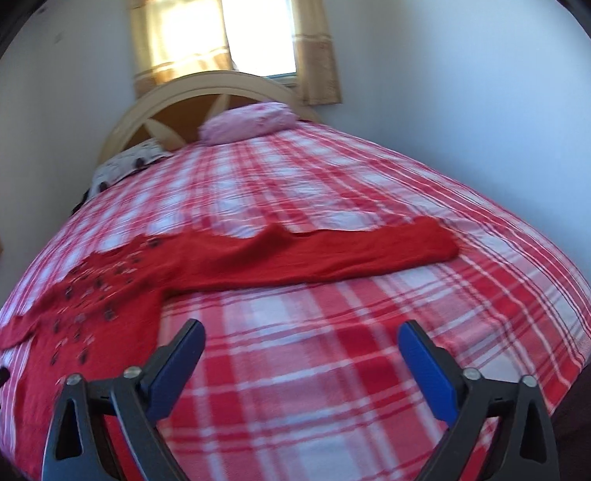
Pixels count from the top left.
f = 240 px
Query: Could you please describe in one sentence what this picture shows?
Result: A red sweater with dark spots lies spread out on a bed with a red and white plaid cover, with pillows, a curved headboard and a curtained window behind it, and two gripper fingers in the foreground.
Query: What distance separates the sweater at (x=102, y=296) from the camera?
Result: 264 millimetres
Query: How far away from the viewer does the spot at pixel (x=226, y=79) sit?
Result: 1286 millimetres
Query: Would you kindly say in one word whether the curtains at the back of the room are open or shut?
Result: Open
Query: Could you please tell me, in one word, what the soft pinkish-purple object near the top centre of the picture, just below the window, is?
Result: Pillow
